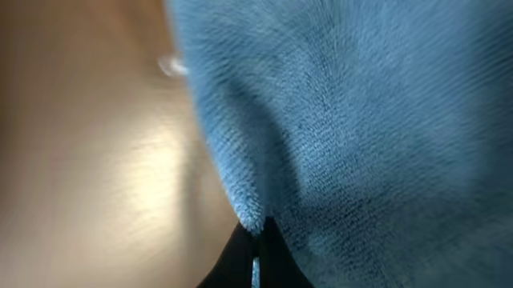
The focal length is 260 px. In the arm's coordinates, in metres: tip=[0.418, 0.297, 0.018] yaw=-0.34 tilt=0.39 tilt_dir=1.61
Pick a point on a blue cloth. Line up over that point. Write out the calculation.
Blue cloth: pixel (353, 89)
Where the gripper would land: (261, 216)
Offset right in the image ~ 0.038 m
Offset up in the image ~ 0.056 m
Image right, in the arm's axes = (cos(yaw), sin(yaw)) = (cos(-0.34), sin(-0.34)) = (0.943, -0.333)
Image up, in the arm's axes = (-sin(yaw), cos(yaw)) = (0.333, 0.943)
Move = offset right * image right + offset up * image up = 0.038 * (0.943, -0.333) + 0.056 * (0.333, 0.943) = (0.054, 0.040) m
Target = tip + move = (0.418, 0.297) + (0.054, 0.040) = (0.472, 0.337) m
Distance to move = sqrt(0.054**2 + 0.040**2) = 0.067 m
Already lined up (within 0.02 m)? 0.067 >= 0.02, so no
